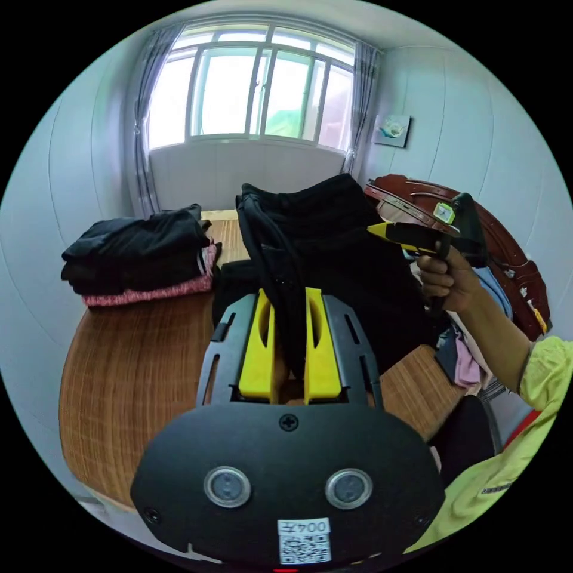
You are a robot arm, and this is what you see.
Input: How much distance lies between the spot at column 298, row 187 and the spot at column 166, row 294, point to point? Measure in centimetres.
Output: Approximately 290.0 centimetres.
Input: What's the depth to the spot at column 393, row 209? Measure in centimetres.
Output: The spot at column 393, row 209 sits about 206.0 centimetres away.
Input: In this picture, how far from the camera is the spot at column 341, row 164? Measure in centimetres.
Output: The depth is 267.9 centimetres.
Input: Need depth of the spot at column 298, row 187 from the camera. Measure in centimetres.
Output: Maybe 273.6 centimetres.
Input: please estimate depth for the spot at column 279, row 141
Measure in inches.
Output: Close to 85.1 inches.
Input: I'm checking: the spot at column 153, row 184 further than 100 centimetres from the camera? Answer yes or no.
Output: yes
